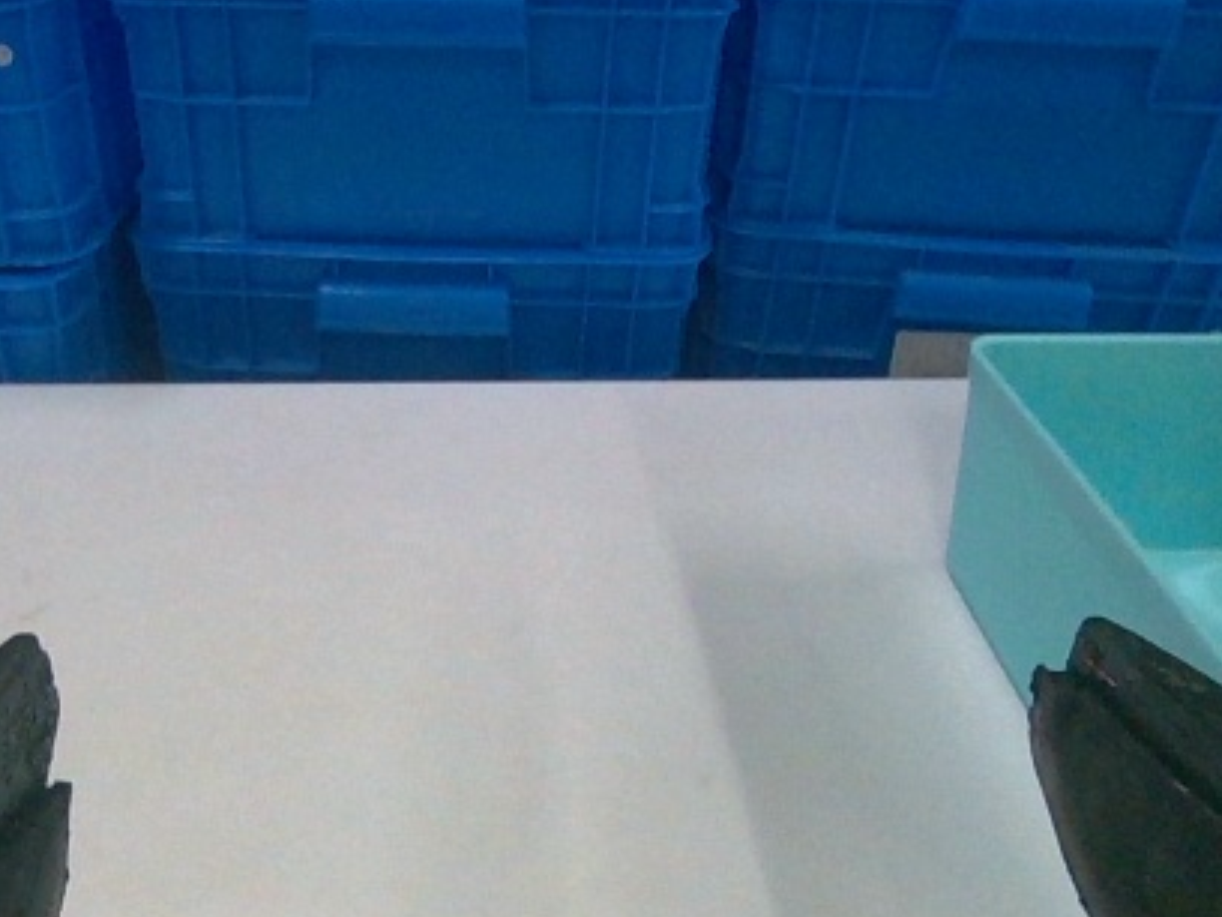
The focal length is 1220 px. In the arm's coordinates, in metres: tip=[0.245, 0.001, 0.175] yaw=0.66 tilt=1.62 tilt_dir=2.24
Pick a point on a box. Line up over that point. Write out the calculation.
Box: pixel (1073, 498)
Going straight down, the gripper lands: below the picture
Error right in the picture ~ 0.186 m
Error up in the picture ~ 0.239 m
Picture right, in the arm's axes = (cos(yaw), sin(yaw)) = (cos(0.66), sin(0.66)) = (0.790, 0.613)
Picture up, in the arm's axes = (-sin(yaw), cos(yaw)) = (-0.613, 0.790)
Move = error right * picture right + error up * picture up = 0.186 * (0.790, 0.613) + 0.239 * (-0.613, 0.790) = (0.000, 0.303) m
Target = tip + move = (0.245, 0.001) + (0.000, 0.303) = (0.245, 0.304) m
Length of the move = sqrt(0.000**2 + 0.303**2) = 0.303 m
Already lined up (within 0.02 m)? 0.303 >= 0.02, so no
